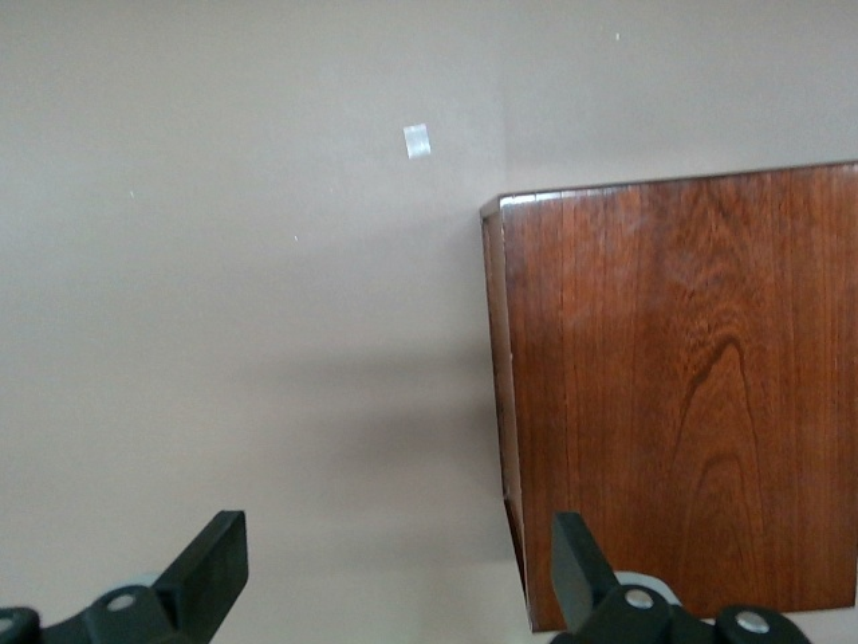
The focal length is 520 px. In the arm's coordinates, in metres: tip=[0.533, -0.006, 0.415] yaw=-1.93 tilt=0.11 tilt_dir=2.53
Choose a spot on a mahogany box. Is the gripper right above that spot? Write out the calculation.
Mahogany box: at (677, 391)
Going straight down, the gripper lands at: (434, 309)
Gap right in the image: about 0.181 m
Gap up in the image: about -0.029 m
Image right, in the arm's axes = (cos(yaw), sin(yaw)) = (cos(-1.93), sin(-1.93)) = (-0.352, -0.936)
Image up, in the arm's axes = (-sin(yaw), cos(yaw)) = (0.936, -0.352)
Move = gap right * image right + gap up * image up = 0.181 * (-0.352, -0.936) + (-0.029) * (0.936, -0.352) = (-0.091, -0.159) m
New position = tip + move = (0.533, -0.006) + (-0.091, -0.159) = (0.442, -0.165) m
Distance to move = sqrt((-0.091)^2 + (-0.159)^2) = 0.183 m
Lined up (within 0.02 m)? 0.183 >= 0.02, so no
